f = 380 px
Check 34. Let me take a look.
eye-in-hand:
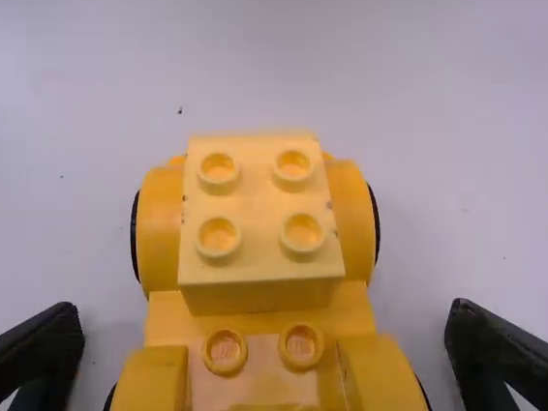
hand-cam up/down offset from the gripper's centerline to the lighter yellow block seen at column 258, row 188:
up 38 mm
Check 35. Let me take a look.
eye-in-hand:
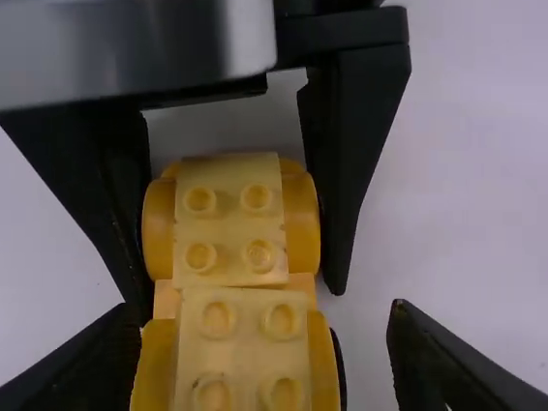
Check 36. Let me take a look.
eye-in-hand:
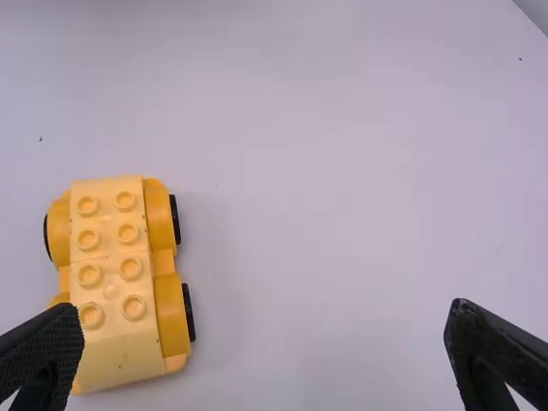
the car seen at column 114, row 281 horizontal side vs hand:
left
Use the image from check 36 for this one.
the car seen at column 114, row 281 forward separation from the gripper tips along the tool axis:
49 mm
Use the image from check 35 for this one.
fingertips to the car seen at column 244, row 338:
left 4 mm / down 3 mm / back 2 mm
